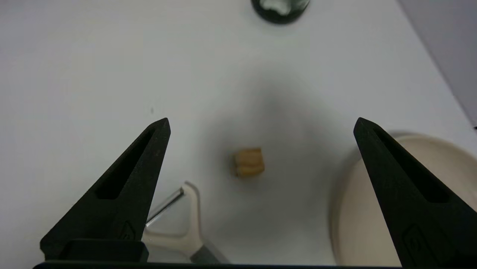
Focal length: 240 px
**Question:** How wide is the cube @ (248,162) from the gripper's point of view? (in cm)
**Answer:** 3.3 centimeters

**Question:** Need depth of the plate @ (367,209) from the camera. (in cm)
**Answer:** 28.3 centimeters

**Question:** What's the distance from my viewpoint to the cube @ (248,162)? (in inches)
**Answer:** 10.1 inches

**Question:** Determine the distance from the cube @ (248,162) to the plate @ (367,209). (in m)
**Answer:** 0.154 meters

